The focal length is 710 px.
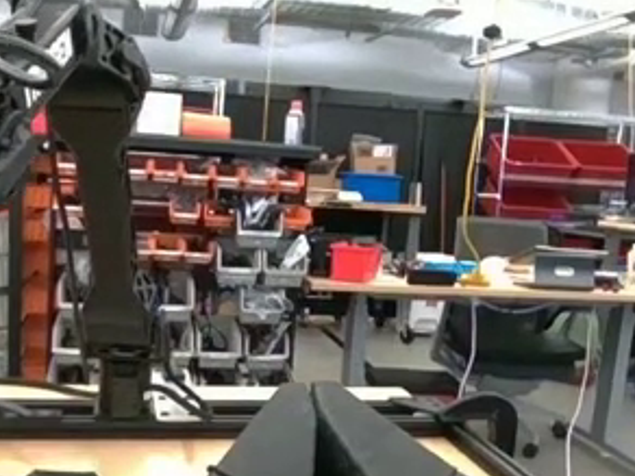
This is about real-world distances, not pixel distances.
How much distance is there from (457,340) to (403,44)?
2876 millimetres

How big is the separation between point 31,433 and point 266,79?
4.66 metres

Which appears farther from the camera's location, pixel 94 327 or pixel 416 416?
pixel 416 416

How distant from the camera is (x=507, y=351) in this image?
3250 millimetres

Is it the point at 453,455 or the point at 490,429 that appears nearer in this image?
the point at 453,455

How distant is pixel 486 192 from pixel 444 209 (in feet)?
1.02

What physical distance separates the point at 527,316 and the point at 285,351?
127.1 cm

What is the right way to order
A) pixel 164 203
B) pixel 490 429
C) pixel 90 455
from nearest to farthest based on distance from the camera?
pixel 90 455 → pixel 490 429 → pixel 164 203

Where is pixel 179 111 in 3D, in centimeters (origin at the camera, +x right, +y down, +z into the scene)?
(-48.4, -43.2, 243.6)

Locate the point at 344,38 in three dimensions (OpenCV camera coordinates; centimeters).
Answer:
(17.7, -146.2, 536.8)

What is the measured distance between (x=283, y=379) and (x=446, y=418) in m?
1.82

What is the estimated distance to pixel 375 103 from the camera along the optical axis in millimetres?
5255

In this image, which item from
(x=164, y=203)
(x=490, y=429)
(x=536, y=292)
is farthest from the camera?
(x=536, y=292)

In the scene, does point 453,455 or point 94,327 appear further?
point 453,455

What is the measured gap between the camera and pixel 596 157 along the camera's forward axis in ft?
17.29

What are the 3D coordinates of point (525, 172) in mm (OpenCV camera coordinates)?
(1443, -446, 5216)

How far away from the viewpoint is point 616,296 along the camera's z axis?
2958mm

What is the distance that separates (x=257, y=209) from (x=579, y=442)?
2.12 meters

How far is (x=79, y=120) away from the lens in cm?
55.7

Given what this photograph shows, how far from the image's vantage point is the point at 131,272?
660 mm

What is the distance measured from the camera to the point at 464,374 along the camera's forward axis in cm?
320.0

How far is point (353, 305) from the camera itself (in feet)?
9.79

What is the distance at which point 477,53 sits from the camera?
5.52 metres
